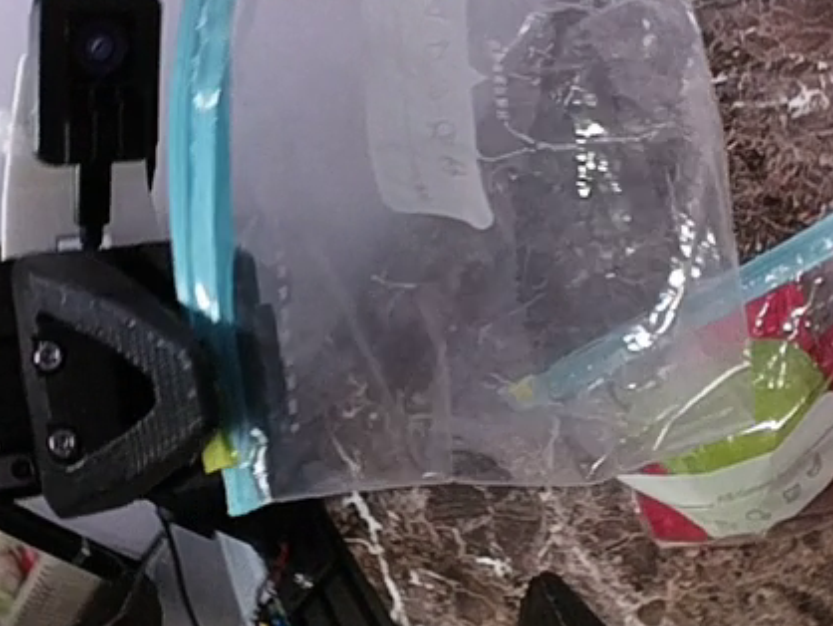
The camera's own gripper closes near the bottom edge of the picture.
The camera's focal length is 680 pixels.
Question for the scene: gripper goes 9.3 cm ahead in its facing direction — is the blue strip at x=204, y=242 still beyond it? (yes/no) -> no
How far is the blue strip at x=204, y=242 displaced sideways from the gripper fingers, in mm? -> left by 25
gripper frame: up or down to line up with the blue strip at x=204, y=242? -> up
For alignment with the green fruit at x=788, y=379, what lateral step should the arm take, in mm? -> right by 149
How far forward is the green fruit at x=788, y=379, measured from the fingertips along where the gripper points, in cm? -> 9.5
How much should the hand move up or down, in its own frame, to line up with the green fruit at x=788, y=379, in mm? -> down by 30
